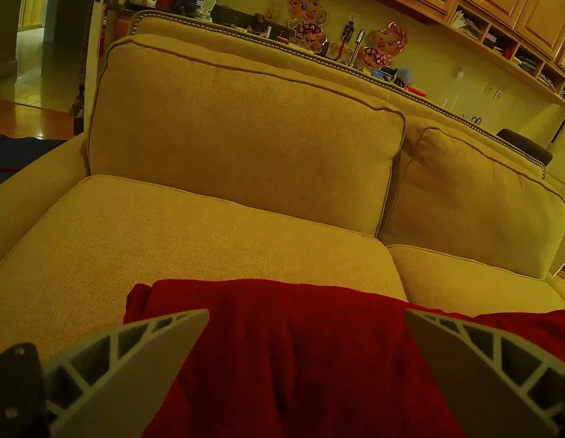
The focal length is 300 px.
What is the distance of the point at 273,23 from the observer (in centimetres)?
185.9

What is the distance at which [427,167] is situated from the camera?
66.8cm

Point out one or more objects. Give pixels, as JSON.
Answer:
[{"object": "plush blanket", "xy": [309, 395]}]

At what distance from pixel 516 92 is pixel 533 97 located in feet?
0.619

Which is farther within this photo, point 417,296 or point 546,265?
point 546,265

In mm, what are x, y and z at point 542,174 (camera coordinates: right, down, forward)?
(931, -167, 929)

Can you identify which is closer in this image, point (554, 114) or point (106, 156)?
point (106, 156)

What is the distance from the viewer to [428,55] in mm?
1955

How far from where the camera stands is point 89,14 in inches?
49.04

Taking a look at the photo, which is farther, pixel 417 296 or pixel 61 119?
pixel 61 119

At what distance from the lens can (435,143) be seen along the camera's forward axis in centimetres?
66.0

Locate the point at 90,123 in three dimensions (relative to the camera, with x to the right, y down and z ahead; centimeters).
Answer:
(-39.0, -19.5, 58.8)

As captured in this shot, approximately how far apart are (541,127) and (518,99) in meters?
0.409

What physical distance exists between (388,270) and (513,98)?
8.227ft

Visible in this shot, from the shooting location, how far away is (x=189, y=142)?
0.557m

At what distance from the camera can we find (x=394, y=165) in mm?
695

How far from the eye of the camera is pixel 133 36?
1.875 ft

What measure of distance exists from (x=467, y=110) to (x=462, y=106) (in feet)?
0.210
